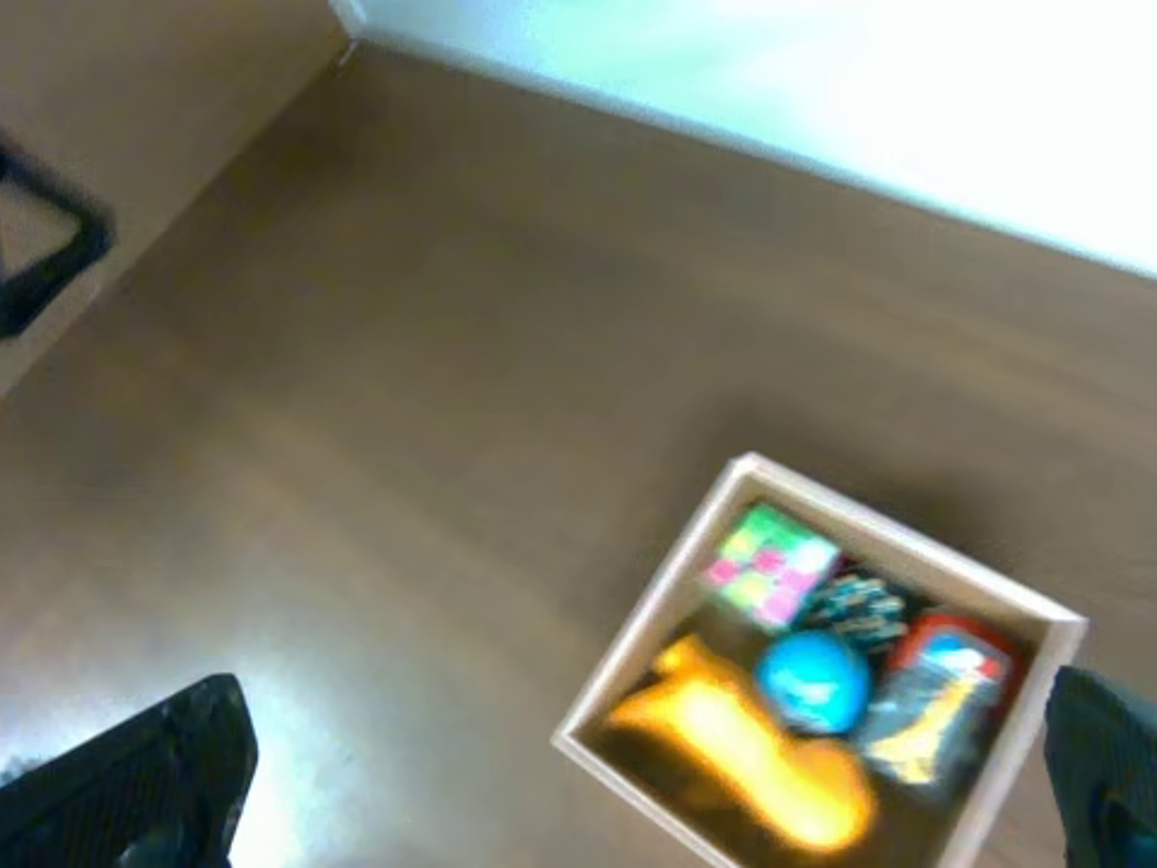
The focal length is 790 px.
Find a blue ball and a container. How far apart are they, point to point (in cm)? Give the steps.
Blue ball: pixel (811, 683), depth ≈ 42.5 cm
Container: pixel (659, 599), depth ≈ 42.6 cm
Difference across the image ≈ 9.5 cm
Depth difference = 42.6 - 42.5 = 0.1 cm
Distance = √(difference across the image² + depth difference²) = √(9.5² + 0.1²) = 9.5 cm
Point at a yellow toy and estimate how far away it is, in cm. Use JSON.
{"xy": [746, 734], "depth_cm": 41.1}
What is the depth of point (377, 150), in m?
0.833
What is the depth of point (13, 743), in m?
0.606
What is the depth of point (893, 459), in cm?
53.5
